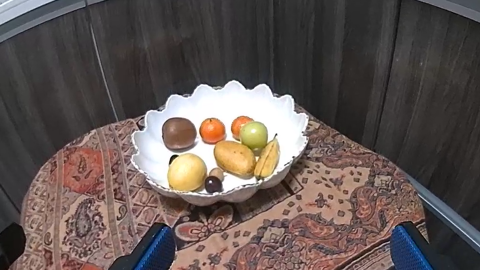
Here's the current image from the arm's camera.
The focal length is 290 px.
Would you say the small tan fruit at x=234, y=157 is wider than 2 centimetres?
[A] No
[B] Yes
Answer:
[B]
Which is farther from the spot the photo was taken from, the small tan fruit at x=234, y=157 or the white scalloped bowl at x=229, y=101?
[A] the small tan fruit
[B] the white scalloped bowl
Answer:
[B]
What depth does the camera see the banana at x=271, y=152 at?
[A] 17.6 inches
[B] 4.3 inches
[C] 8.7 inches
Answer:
[A]
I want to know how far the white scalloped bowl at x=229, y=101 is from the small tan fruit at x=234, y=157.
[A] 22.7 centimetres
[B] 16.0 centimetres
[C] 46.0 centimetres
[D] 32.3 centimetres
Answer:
[B]
